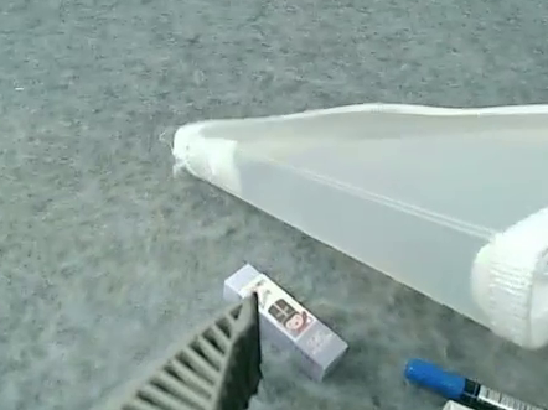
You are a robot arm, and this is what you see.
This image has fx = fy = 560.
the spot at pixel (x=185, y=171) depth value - 312 mm
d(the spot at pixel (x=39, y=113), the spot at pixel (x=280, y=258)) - 168 mm
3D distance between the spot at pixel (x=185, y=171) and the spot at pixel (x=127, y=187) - 31 mm
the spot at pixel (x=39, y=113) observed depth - 337 mm
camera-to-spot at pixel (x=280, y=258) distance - 278 mm
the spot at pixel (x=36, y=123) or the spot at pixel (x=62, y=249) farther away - the spot at pixel (x=36, y=123)
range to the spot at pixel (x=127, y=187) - 303 mm
